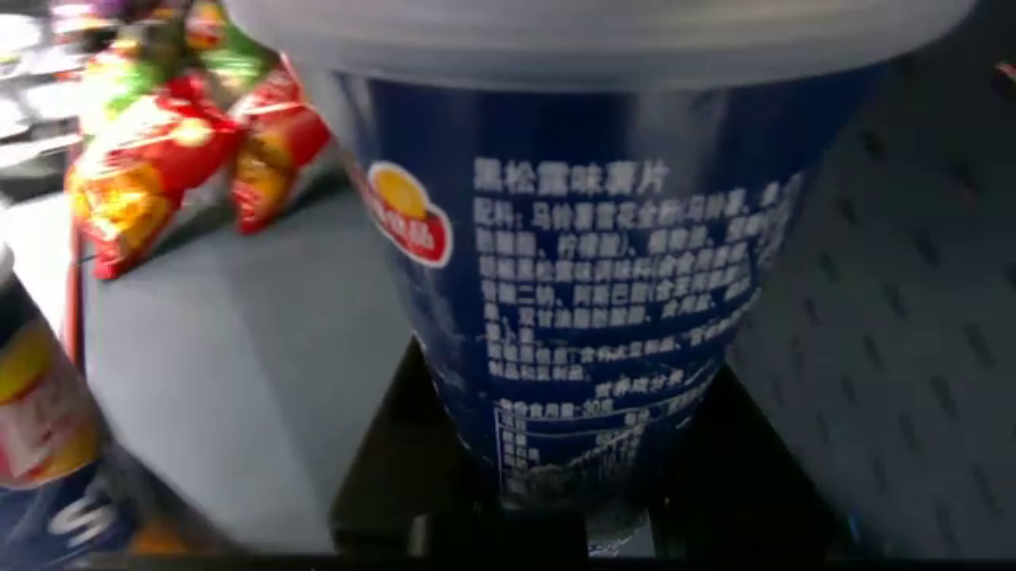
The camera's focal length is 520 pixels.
how long the red snack bag located at [167, 145] in real life
[centimetres]
16.3 cm.
